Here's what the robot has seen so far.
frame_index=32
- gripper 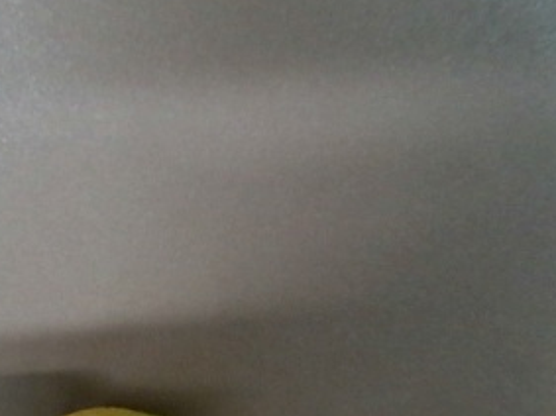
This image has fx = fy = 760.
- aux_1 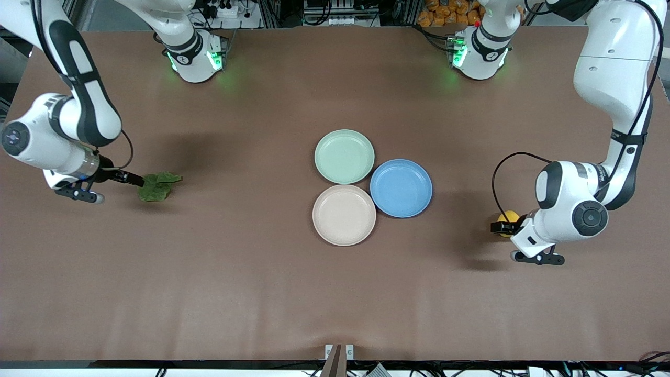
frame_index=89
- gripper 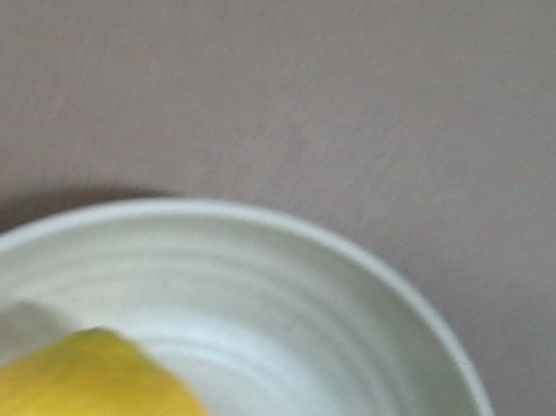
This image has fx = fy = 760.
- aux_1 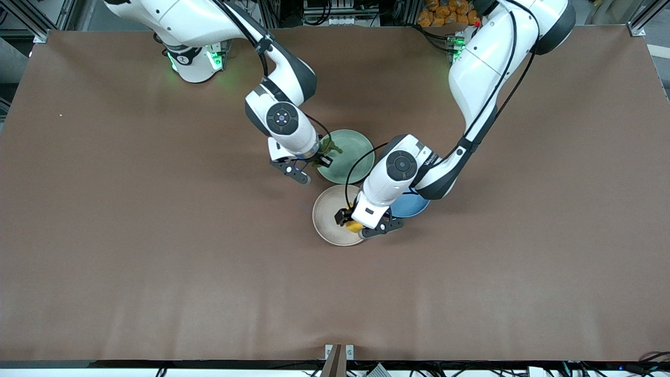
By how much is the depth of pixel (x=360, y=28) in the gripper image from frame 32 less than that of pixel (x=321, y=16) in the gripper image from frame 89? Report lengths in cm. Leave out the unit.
3.5

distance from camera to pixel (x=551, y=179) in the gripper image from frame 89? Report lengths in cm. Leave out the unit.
24.3

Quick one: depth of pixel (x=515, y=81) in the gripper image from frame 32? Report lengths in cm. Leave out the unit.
17.8

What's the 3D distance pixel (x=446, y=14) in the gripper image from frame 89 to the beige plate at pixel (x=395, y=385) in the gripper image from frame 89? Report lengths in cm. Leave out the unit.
10.3

